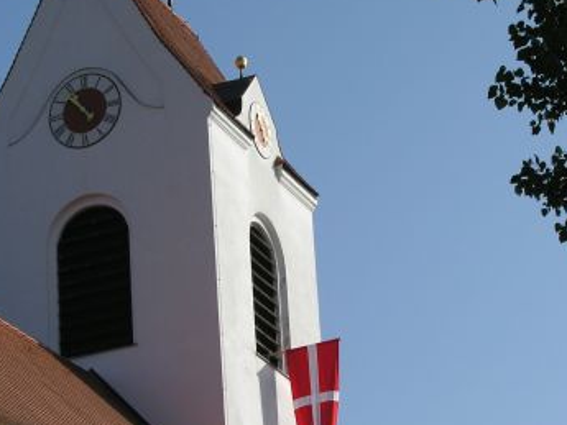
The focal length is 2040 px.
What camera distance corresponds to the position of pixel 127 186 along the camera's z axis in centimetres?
2707

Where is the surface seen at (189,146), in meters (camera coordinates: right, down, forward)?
(-1.23, -0.86, 26.89)

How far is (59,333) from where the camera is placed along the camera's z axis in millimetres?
26304

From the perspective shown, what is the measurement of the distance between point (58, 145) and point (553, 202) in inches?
595

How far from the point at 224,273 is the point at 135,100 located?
3026 mm

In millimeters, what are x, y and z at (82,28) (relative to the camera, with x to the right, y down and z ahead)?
(-2790, -2560, 28475)

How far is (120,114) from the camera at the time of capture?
1087 inches

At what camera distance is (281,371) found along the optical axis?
2697 centimetres

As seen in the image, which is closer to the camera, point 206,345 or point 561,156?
point 561,156

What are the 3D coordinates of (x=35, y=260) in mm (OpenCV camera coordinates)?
(-3289, 632, 27049)

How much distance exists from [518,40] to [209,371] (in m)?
12.7

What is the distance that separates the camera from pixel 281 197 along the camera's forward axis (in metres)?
28.9

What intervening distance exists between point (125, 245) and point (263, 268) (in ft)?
6.95

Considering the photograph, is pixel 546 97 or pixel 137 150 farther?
pixel 137 150

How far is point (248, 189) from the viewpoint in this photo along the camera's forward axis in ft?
91.2

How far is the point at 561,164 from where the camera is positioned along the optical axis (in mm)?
13297

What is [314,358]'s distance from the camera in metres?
27.2

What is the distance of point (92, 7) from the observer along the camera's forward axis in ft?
93.8

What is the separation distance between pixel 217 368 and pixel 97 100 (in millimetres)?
4605

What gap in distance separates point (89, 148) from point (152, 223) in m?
1.56
